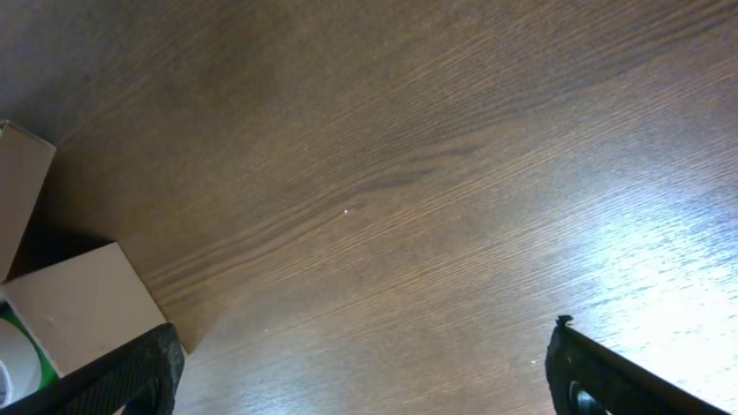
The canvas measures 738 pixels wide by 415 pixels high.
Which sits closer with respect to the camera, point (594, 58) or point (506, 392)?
point (594, 58)

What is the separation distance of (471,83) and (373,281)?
0.174 metres

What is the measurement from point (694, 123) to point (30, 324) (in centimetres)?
48.3

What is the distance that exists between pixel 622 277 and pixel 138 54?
42.4 centimetres

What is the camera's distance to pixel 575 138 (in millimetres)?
264

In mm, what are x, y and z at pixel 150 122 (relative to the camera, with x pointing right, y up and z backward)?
(-186, 72, -322)

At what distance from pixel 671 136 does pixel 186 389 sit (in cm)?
47.8

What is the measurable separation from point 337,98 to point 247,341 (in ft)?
0.788

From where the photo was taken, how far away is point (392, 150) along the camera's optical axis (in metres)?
0.289

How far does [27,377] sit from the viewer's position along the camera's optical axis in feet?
1.091

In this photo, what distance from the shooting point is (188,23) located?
11.65 inches

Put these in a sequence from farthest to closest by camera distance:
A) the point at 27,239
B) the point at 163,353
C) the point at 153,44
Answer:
the point at 27,239, the point at 153,44, the point at 163,353

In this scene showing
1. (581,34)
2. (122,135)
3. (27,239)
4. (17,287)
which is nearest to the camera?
(581,34)

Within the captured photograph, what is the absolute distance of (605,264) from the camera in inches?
11.01

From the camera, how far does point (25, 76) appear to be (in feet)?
1.097

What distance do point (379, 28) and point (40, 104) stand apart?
31.6 centimetres

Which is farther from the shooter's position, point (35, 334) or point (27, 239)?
point (27, 239)

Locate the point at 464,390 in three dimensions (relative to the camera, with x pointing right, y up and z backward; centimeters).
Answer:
(8.6, -16.1, -32.5)

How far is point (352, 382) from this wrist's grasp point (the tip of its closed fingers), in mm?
280

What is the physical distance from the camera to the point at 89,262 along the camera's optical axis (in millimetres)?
328

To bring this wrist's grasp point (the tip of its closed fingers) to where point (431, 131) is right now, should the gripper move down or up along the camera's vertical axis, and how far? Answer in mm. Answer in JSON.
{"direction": "up", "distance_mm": 90}

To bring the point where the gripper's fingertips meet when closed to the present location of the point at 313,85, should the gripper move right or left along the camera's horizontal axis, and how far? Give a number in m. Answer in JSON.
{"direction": "left", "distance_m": 0.040}

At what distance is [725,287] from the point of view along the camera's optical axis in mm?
268

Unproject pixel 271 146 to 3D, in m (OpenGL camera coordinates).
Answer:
(-0.077, 0.048, -0.306)

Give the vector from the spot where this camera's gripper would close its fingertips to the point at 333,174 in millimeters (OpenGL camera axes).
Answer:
(-25, 60, -207)

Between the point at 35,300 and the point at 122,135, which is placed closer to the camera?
the point at 35,300

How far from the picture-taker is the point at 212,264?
0.343 metres
